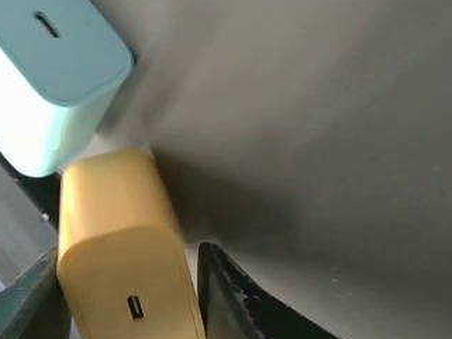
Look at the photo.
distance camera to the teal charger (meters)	0.126
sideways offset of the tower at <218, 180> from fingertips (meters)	No tower in view
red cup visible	False
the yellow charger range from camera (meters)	0.123
